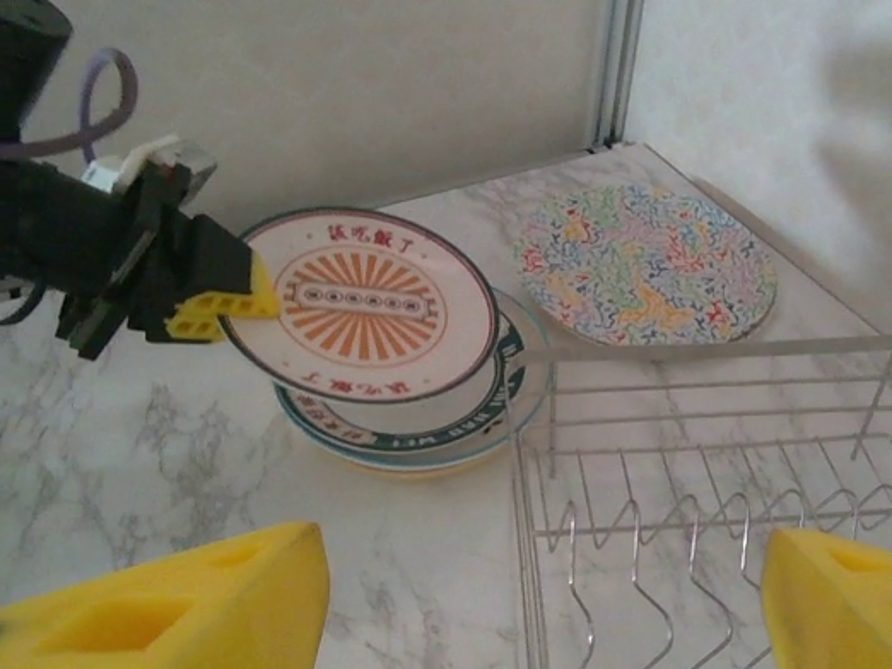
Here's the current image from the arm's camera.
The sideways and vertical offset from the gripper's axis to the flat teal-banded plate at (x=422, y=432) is 3.3 inches to the left and 7.9 inches down.
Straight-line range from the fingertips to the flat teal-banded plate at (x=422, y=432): 14.9 inches.
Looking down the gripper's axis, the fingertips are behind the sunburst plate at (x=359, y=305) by 12.9 inches.
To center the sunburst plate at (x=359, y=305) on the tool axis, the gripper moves 4.8 inches to the left and 4.5 inches down.
